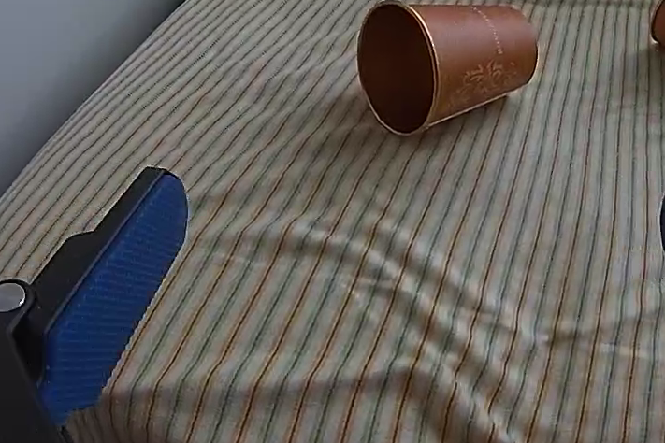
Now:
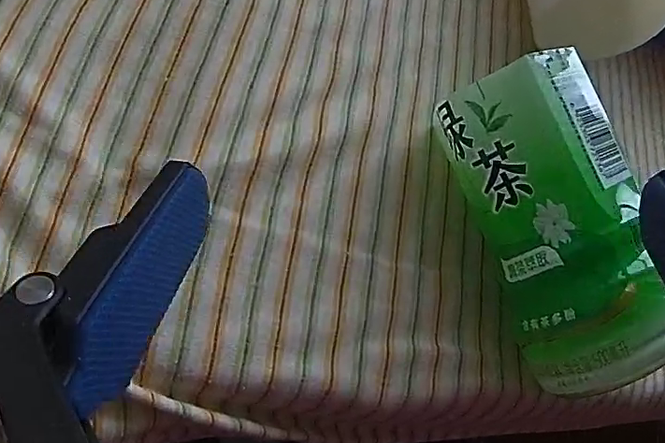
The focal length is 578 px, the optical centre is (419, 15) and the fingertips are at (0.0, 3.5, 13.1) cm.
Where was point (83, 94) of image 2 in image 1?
[511, 289]
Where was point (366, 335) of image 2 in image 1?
out of view
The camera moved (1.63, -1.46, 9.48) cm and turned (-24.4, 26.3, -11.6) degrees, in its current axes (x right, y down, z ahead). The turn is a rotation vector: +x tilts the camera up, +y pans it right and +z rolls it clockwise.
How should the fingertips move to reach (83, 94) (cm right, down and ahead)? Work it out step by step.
Match in image 1: (511, 289)
Lens distortion: too large to triangulate
Estimated depth ≈ 15.4 cm
Right of the camera ≈ -10.3 cm
Down from the camera ≈ 2.4 cm
Offset = (right, down, depth) − fingertips = (-10.3, 2.4, 15.4) − (0.0, 3.5, 13.1) = (-10.3, -1.1, 2.3) cm
Between the fingers? no
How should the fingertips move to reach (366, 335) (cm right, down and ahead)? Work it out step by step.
Match in image 1: out of view, so can't triangulate
Estimated depth ≈ 16.2 cm
Right of the camera ≈ -1.7 cm
Down from the camera ≈ 10.2 cm
Offset = (right, down, depth) − fingertips = (-1.7, 10.2, 16.2) − (0.0, 3.5, 13.1) = (-1.7, 6.7, 3.1) cm
Between the fingers? no
